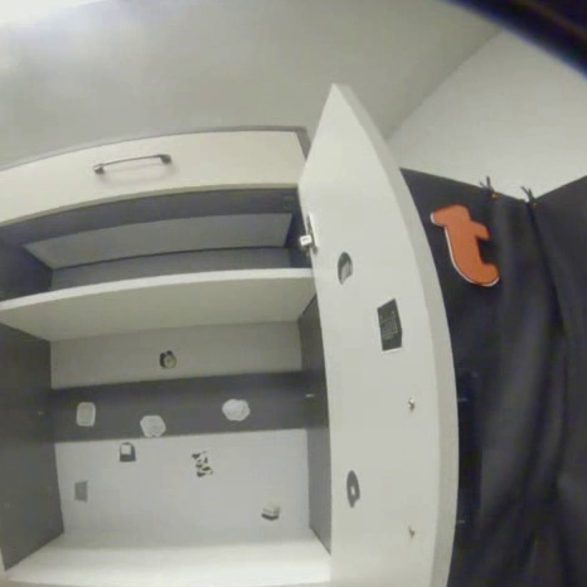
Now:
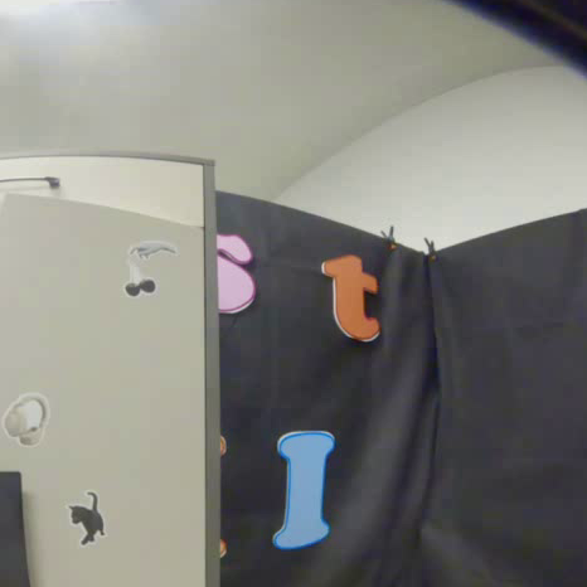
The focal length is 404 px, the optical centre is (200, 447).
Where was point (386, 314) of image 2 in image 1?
[501, 259]
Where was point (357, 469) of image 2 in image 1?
[495, 413]
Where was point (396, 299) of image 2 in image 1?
[508, 245]
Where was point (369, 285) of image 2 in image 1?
[480, 233]
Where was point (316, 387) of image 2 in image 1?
hidden
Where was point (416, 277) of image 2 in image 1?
[523, 224]
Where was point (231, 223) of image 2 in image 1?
hidden
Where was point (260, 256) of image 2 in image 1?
hidden
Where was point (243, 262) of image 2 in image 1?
hidden
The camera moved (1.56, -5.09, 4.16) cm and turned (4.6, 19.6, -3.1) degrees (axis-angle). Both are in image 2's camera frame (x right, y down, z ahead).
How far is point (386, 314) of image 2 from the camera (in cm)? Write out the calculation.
In image 1: (501, 259)
Lens distortion: too large to triangulate
Depth ≈ 102.0 cm
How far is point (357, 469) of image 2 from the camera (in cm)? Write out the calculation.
In image 1: (495, 413)
Lens distortion: too large to triangulate
Depth ≈ 101.4 cm
